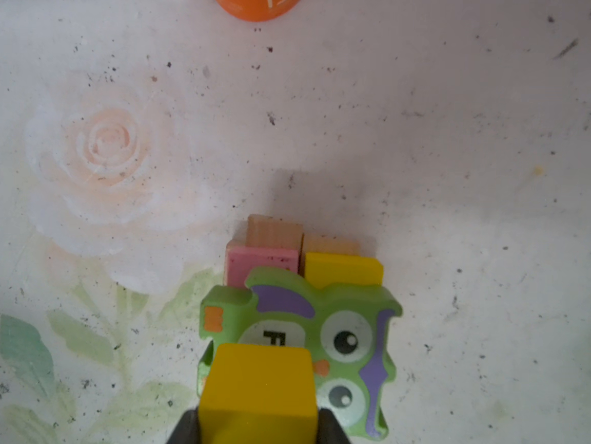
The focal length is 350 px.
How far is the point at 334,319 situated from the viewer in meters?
0.12

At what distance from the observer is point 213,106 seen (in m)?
0.17

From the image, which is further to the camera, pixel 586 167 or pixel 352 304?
pixel 586 167

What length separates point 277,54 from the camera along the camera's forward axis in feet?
0.56

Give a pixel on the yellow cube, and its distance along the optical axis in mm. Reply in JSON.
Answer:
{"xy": [257, 386], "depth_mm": 93}

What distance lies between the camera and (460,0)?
0.17 metres

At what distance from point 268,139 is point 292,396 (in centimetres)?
11.8

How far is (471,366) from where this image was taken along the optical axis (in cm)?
18.6

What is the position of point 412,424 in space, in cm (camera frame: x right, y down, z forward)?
(6.1, 10.1, 19.0)

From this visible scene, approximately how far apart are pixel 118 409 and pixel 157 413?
0.02 m

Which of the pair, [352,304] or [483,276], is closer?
[352,304]

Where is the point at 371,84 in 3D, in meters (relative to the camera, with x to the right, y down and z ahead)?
(0.035, -0.061, 0.172)

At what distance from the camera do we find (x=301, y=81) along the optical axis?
17.1 centimetres

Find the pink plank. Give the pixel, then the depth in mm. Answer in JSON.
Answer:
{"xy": [261, 258], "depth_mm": 137}

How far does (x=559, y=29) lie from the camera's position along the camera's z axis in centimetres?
17.0

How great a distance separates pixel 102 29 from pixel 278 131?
0.337 feet

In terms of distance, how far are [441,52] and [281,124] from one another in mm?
79

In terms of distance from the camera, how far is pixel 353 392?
123 millimetres
